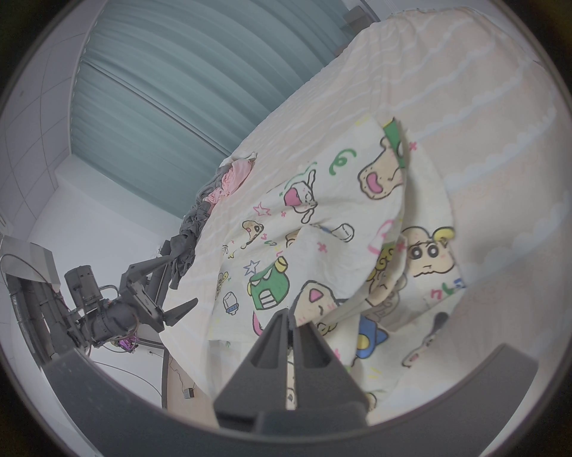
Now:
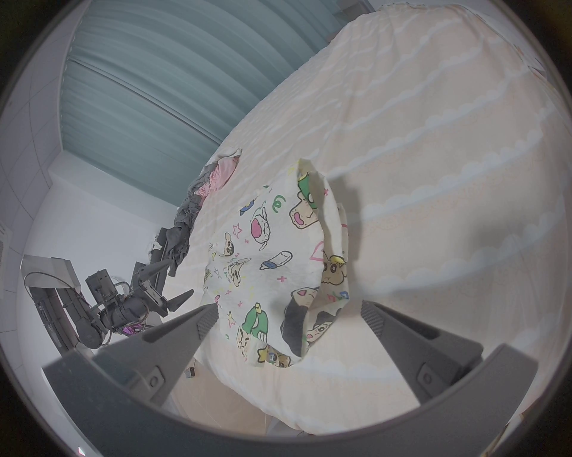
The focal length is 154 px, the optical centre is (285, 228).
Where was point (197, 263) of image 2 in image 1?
[204, 273]
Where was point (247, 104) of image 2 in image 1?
[258, 116]
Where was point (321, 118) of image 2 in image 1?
[354, 107]
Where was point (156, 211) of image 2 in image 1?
[161, 223]
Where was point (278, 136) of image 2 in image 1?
[303, 131]
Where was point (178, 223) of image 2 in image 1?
[184, 230]
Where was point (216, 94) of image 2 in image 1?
[227, 105]
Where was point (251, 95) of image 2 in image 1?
[262, 107]
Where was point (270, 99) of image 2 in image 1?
[284, 107]
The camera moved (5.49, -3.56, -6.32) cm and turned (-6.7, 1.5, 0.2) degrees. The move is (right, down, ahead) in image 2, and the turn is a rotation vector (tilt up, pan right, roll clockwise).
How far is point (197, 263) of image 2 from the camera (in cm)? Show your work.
Match in image 1: (204, 273)
Lens distortion: too large to triangulate
Estimated depth ≈ 48.7 cm
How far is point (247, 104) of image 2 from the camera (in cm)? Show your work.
Match in image 1: (258, 116)
Lens distortion: too large to triangulate
Estimated depth ≈ 112.9 cm
